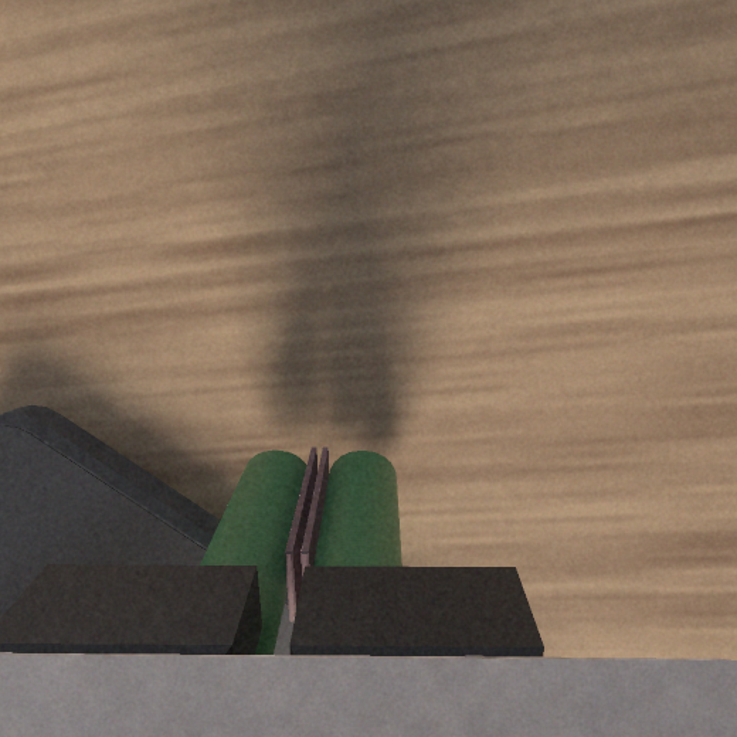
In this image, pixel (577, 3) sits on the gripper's right.
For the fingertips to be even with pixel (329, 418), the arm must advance 6 mm.
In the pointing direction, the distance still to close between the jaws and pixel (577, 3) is 9 mm.
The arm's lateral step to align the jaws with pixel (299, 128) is 3 mm left.
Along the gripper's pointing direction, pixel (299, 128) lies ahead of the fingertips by 13 mm.
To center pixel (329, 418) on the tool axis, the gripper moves 1 mm right and 8 mm up.
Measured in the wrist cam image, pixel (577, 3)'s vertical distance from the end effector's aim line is 74 mm up.
